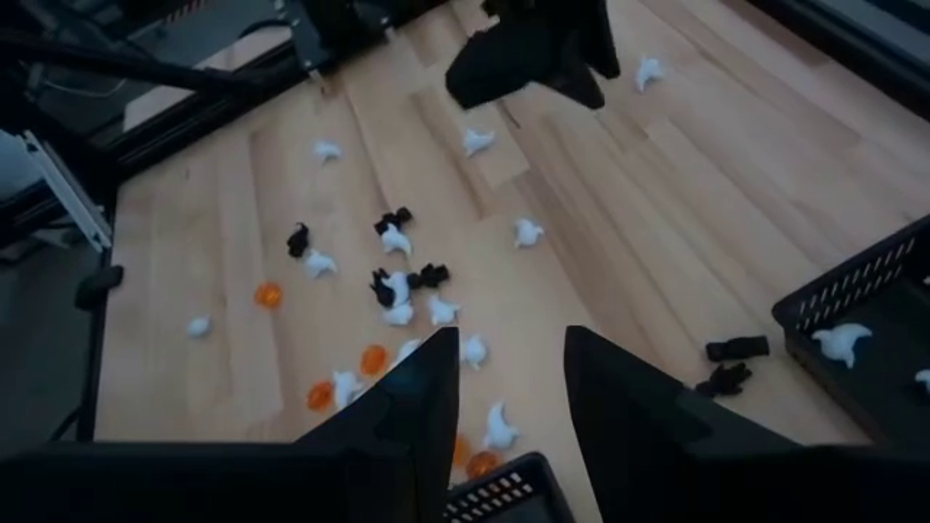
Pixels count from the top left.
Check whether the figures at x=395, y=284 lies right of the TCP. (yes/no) no
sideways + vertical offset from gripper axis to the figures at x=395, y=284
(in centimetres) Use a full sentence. Aligning the claw with the figures at x=395, y=284 in gripper coordinates takes 7.1 centimetres to the left and 9.9 centimetres down.
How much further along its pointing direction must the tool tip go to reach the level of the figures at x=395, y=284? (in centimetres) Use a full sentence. Ignoring sideways offset, the figures at x=395, y=284 are ahead of the fingertips along the gripper's axis by 26.9 centimetres.
